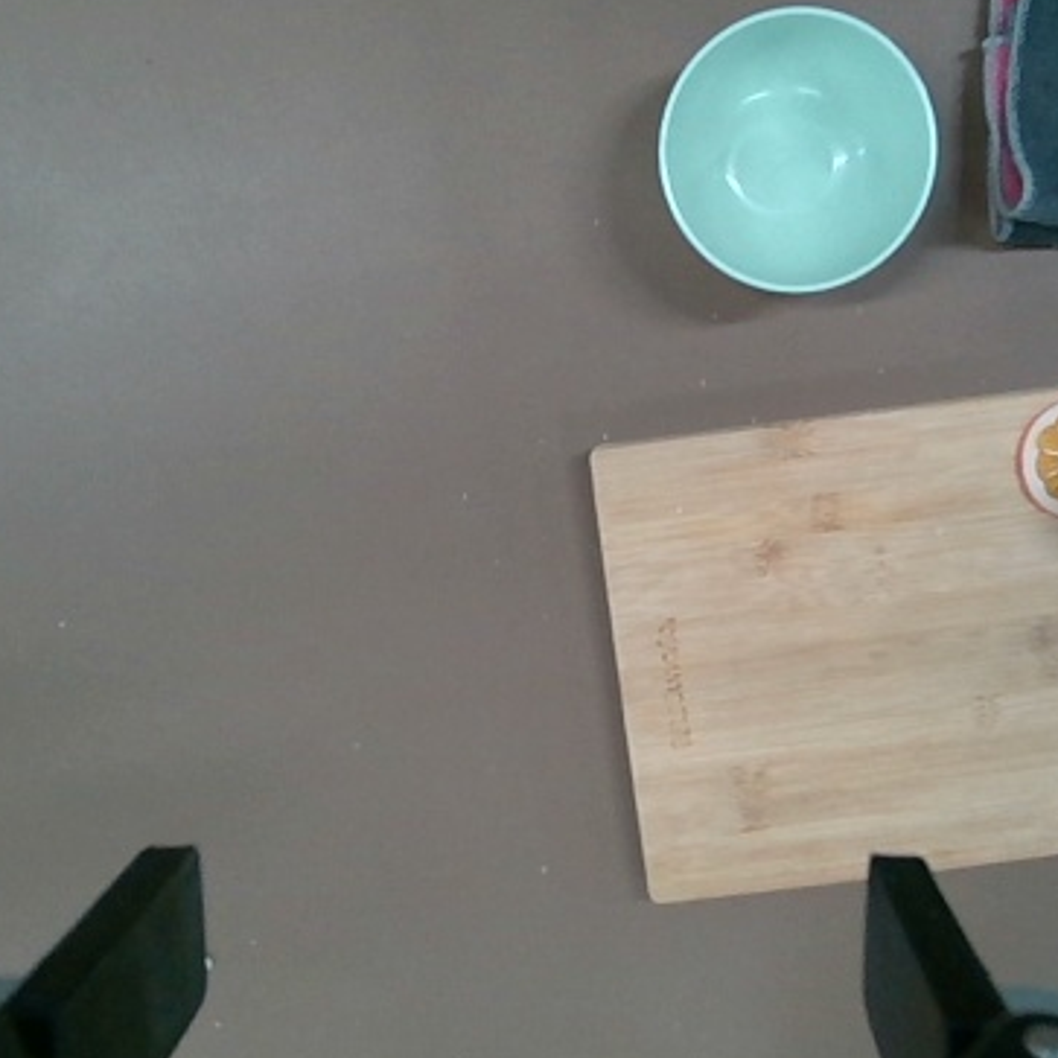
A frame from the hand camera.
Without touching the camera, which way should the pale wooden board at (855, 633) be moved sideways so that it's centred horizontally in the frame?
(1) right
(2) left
(2)
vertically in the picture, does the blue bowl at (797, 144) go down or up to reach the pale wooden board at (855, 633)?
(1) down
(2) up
(1)
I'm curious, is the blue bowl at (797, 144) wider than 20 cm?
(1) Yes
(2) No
(2)
